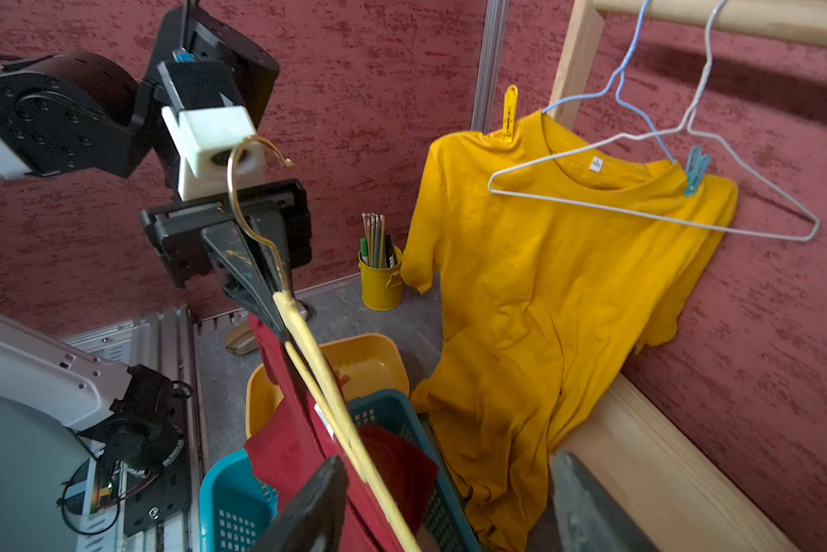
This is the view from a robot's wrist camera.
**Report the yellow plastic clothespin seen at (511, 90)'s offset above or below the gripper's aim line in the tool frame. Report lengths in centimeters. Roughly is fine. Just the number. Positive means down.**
-11

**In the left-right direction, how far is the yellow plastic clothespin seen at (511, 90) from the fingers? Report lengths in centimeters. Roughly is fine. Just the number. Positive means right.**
7

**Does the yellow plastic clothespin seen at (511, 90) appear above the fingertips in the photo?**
yes

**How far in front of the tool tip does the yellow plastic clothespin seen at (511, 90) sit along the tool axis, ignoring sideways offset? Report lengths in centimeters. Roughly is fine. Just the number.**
38

